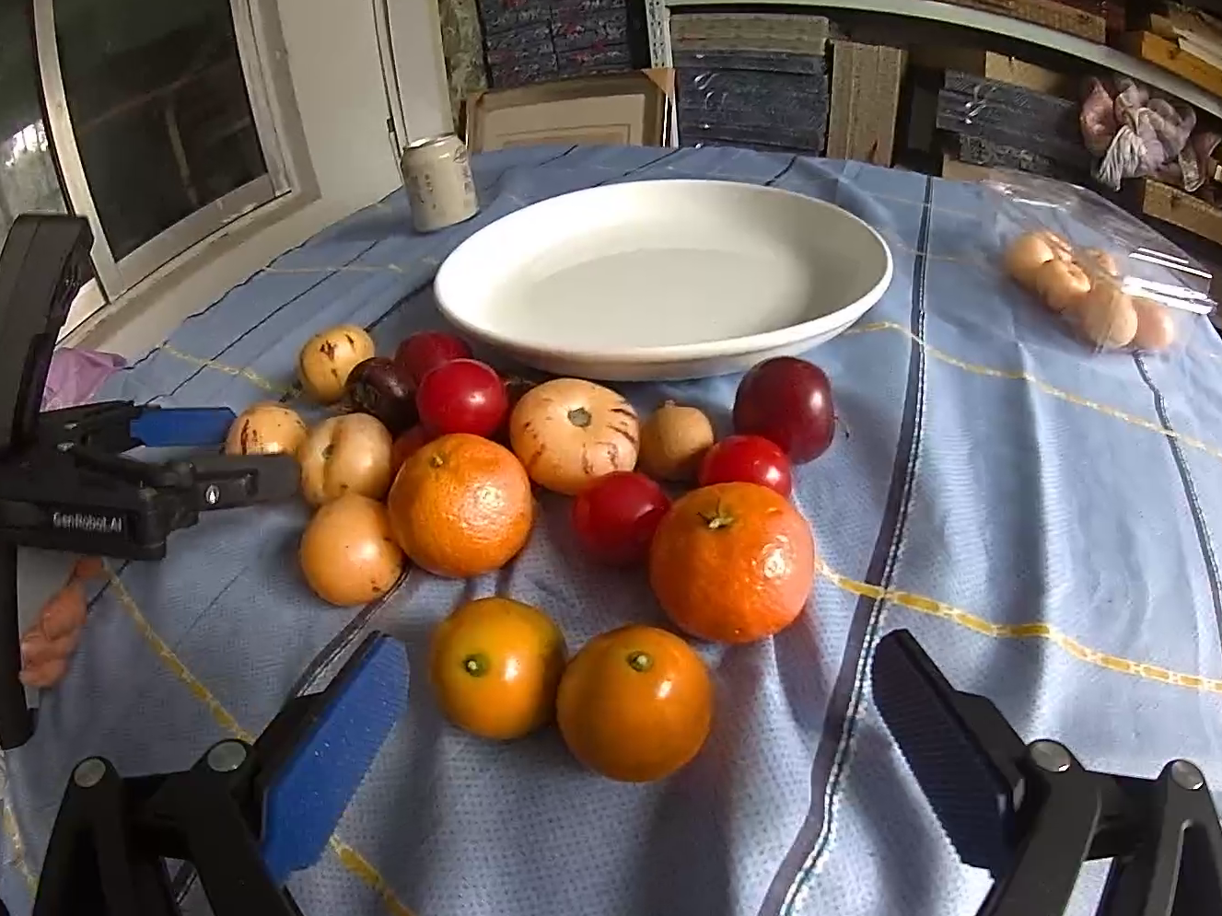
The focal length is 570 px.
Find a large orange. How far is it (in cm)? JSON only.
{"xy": [730, 552], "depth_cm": 14.0}
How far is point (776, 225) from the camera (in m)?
0.353
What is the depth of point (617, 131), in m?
1.252
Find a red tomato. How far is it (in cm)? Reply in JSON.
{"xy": [618, 515], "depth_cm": 17.0}
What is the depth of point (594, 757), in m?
0.118
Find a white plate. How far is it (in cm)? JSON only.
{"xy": [644, 278], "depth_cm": 32.7}
